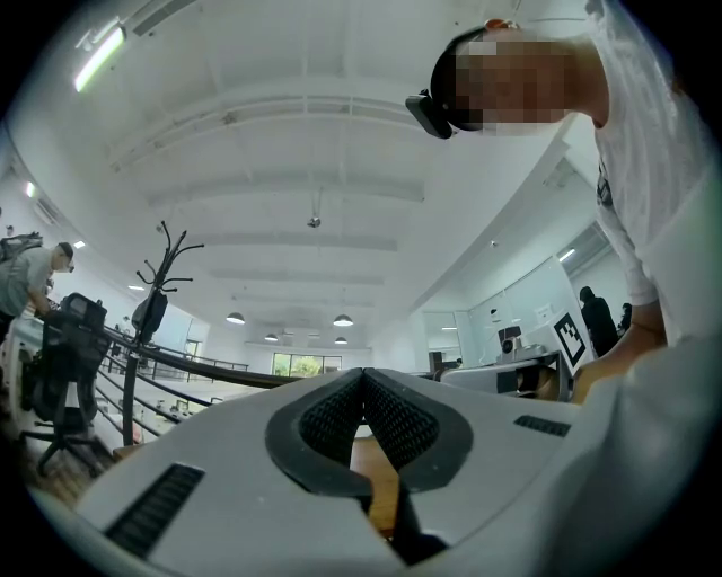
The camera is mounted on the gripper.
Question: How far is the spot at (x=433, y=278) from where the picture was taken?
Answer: 3.0 metres

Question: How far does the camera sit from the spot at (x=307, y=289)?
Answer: 6.2 metres

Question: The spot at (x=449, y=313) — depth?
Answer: 4.9 metres

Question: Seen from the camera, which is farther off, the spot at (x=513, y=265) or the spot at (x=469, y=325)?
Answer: the spot at (x=469, y=325)

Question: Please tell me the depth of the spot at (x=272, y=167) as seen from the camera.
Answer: 2.5 metres

